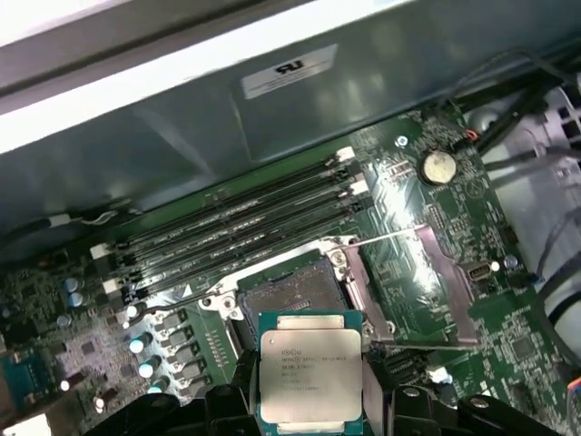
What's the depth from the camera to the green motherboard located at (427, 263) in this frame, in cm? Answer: 22.1 cm
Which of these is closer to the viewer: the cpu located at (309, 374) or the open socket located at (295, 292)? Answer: the cpu
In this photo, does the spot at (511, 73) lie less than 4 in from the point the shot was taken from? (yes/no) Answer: no
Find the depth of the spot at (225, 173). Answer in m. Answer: 0.205 m
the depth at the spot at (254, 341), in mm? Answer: 213 mm
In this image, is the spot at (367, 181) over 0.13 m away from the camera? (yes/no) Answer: yes
